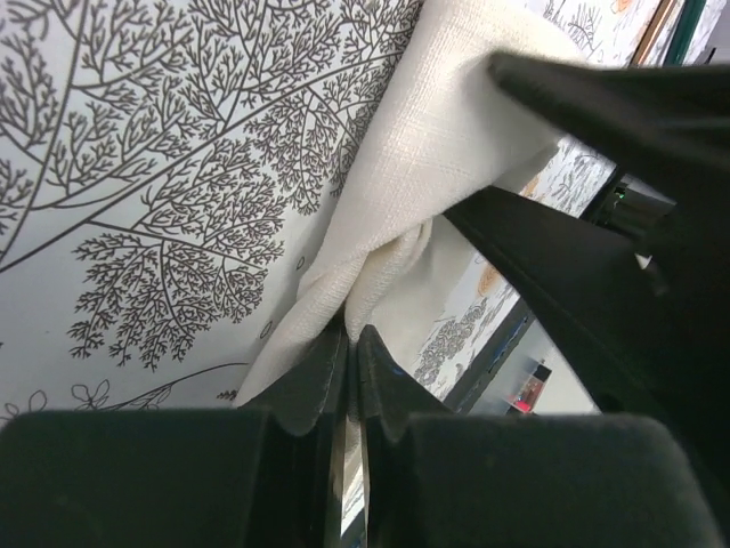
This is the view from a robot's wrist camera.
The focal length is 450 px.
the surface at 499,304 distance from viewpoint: 0.337 metres
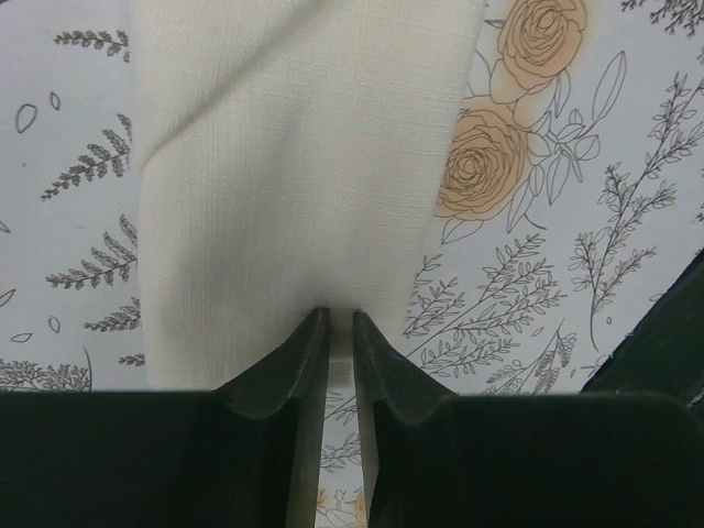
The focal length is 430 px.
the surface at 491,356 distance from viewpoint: 0.185 metres
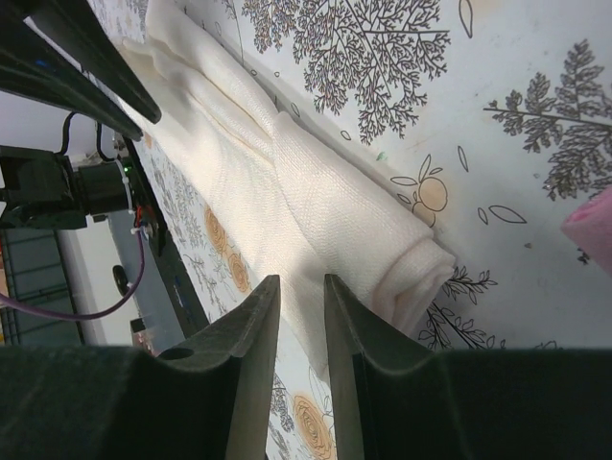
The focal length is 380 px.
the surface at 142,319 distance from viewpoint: 0.826 metres
